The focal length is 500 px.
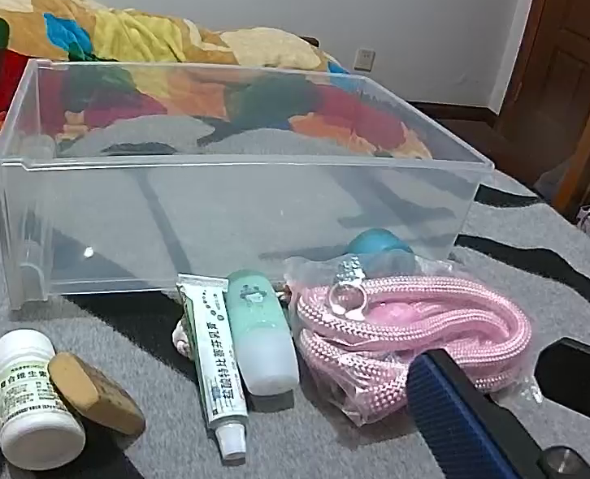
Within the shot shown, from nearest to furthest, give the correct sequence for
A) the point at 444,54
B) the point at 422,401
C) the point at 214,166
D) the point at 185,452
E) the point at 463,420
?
the point at 463,420, the point at 422,401, the point at 185,452, the point at 214,166, the point at 444,54

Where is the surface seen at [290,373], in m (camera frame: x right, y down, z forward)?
(-0.001, 0.052, 0.190)

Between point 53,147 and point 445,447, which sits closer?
point 445,447

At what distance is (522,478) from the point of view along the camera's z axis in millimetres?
68

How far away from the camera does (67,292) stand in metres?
0.21

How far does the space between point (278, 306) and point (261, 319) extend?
0.049 feet

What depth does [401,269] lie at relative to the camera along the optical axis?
0.24 meters

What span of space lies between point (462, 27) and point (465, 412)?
2408 mm

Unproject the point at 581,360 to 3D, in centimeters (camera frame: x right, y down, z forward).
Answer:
(8.5, 3.5, 12.5)

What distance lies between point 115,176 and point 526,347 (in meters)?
0.20

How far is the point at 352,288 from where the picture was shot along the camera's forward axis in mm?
224

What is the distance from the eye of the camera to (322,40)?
191.2cm

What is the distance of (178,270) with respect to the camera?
23.0 cm

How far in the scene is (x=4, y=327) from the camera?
0.19m

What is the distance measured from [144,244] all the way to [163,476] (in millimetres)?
102

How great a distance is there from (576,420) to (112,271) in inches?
9.44

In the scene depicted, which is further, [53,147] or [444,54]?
[444,54]

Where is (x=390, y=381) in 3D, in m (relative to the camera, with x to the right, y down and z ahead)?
(0.038, 0.054, 0.185)

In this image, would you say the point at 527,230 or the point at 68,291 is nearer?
the point at 68,291

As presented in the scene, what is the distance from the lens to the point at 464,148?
0.934 ft

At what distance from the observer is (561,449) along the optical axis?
73mm

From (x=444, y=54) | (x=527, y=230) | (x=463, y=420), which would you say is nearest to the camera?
(x=463, y=420)

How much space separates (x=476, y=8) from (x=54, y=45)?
6.741ft
